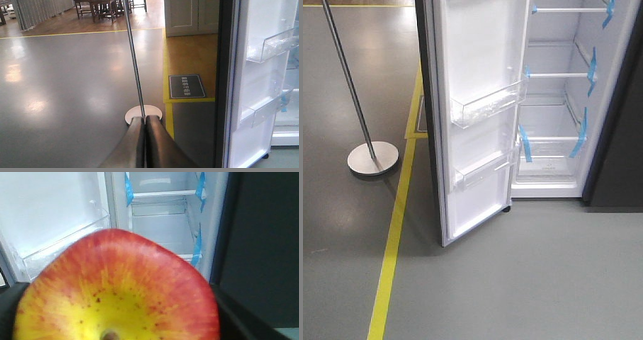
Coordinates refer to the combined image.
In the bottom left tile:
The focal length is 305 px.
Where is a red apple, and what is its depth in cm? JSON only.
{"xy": [117, 313], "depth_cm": 9.4}
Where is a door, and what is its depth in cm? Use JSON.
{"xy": [37, 183], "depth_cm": 76.7}
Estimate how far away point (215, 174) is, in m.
1.015
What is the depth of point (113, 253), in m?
0.097
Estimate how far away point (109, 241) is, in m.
0.100
